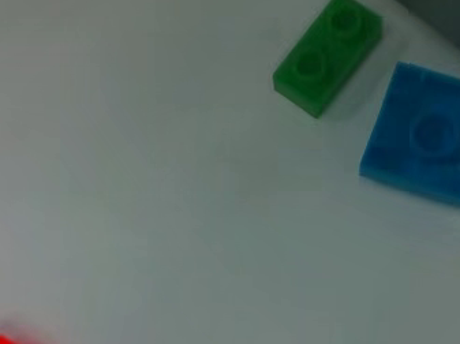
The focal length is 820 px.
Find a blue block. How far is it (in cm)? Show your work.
Position in the image: (436, 133)
Edges: (415, 193), (453, 78)
Span in the image = √((453 - 415)² + (193 - 78)²) = 121 px
True span ≈ 3.4 cm
Distance from the camera = focal length × true span / span in the image = 820 × 3.4 / 121 = 23.0 cm
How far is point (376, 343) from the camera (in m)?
0.225
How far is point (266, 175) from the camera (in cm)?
23.9
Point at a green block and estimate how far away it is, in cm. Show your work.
Position in the image: (336, 44)
Edges: (291, 100), (365, 7)
Span in the image = √((365 - 291)² + (100 - 7)²) = 119 px
True span ≈ 3.3 cm
Distance from the camera = focal length × true span / span in the image = 820 × 3.3 / 119 = 22.7 cm
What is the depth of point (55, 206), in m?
0.243
